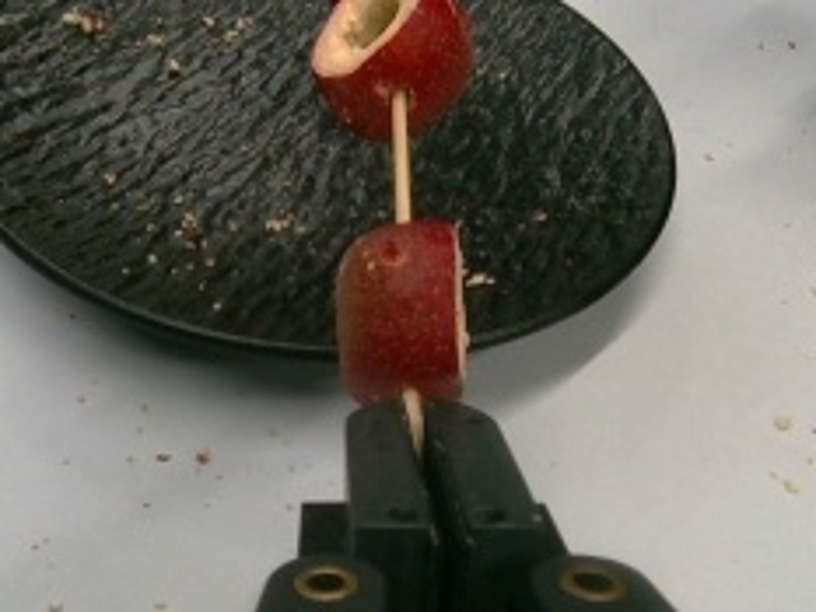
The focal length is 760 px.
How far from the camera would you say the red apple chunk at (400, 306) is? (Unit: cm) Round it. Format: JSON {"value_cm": 10}
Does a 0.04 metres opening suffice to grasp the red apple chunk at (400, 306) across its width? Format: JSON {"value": true}
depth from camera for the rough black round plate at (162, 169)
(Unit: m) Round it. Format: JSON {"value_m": 0.21}
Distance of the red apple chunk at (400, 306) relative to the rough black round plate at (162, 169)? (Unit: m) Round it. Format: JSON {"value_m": 0.14}
